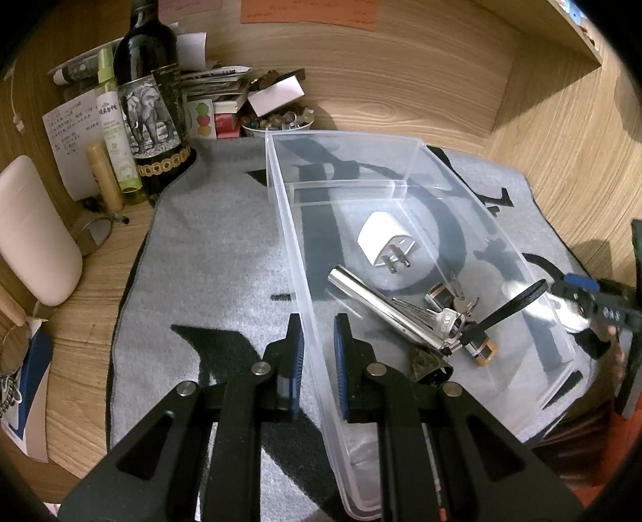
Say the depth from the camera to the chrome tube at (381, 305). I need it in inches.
6.6

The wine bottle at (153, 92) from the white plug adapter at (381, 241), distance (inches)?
9.6

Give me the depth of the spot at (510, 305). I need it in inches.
4.9

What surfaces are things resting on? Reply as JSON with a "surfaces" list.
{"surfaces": ["grey and black cloth", "light wood"]}

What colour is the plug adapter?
White

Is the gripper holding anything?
The gripper's jaws are open and don't appear to be holding anything.

